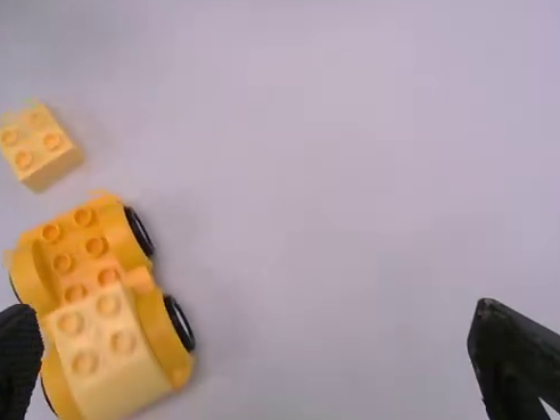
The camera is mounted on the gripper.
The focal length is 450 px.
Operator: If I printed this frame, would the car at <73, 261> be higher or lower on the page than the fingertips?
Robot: In the frame, the car at <73, 261> appears higher than the fingertips.
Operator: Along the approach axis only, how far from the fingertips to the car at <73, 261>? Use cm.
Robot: Roughly 9 cm.
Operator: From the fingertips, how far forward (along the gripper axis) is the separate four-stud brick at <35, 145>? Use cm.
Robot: Roughly 14 cm ahead of the tips.
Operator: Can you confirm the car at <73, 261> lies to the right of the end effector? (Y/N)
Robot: N
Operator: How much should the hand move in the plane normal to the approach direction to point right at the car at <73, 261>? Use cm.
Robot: It's 8 cm left and 6 cm down in the gripper's frame.
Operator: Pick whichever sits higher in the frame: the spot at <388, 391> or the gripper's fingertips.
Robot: In the frame, the gripper's fingertips appear higher than the spot at <388, 391>.
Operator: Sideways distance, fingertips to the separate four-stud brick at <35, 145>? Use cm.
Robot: Around 11 cm left.
